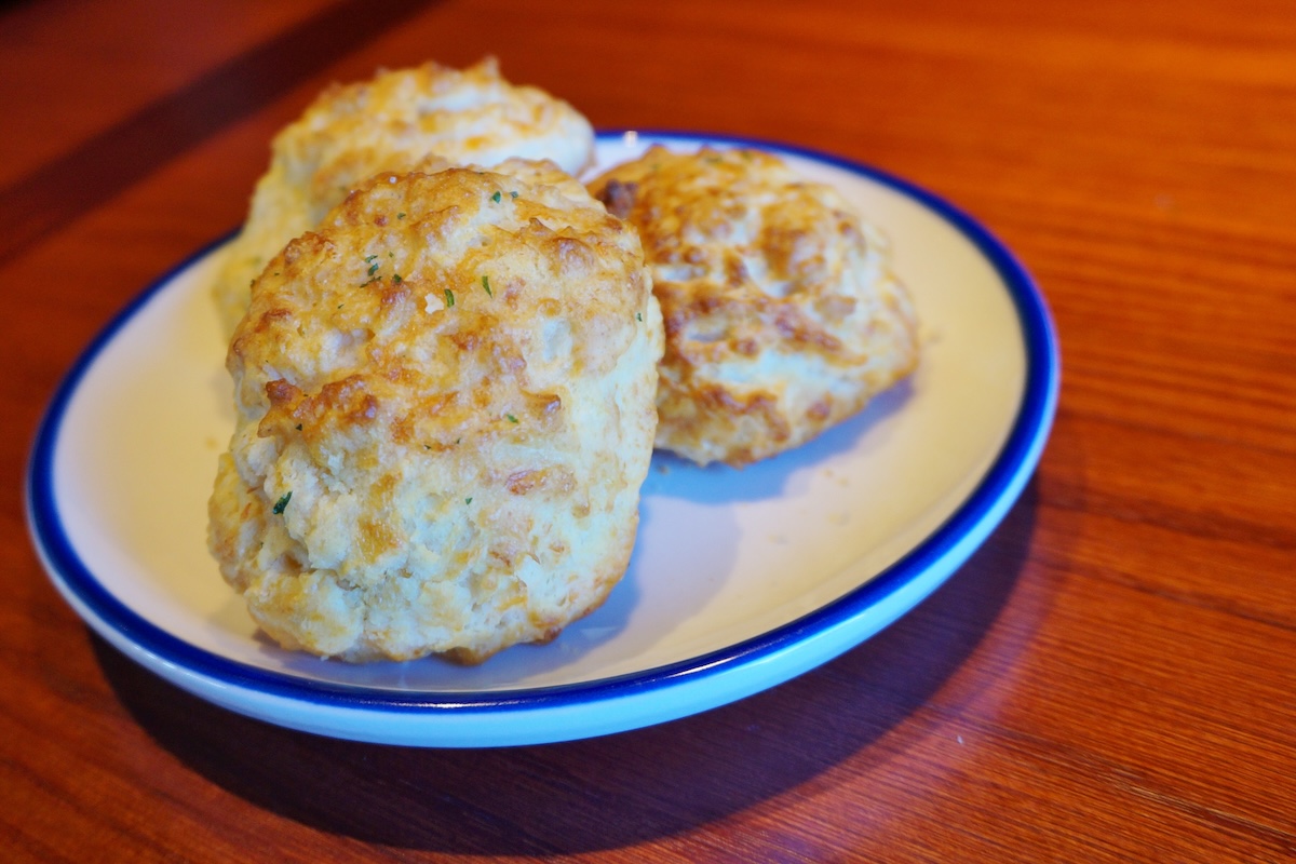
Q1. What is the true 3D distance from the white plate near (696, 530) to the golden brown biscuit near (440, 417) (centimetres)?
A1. I get 5.7 centimetres.

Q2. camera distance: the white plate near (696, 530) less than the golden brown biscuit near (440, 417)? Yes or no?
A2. No

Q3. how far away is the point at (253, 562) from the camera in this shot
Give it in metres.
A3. It's about 0.207 metres away.

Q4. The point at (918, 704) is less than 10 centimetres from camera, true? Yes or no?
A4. No

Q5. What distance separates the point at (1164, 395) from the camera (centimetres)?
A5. It's about 26.8 centimetres away.

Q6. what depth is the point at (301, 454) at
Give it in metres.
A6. Estimated at 0.201 metres.

